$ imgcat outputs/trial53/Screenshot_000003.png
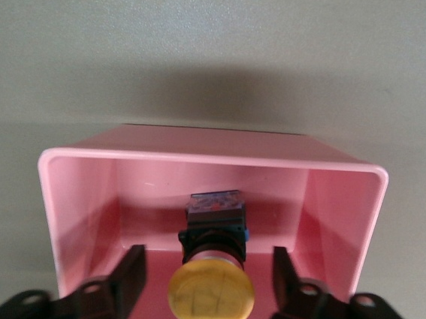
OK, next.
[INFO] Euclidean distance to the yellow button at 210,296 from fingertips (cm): 4
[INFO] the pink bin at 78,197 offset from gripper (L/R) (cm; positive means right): -6
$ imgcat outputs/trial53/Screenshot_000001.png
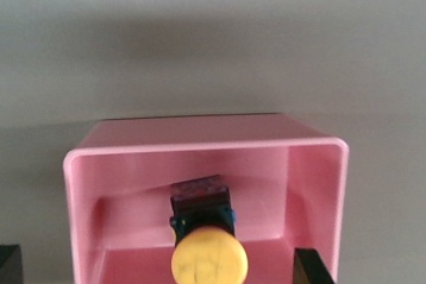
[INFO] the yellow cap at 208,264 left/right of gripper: right
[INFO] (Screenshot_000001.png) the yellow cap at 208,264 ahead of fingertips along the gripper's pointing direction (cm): 6
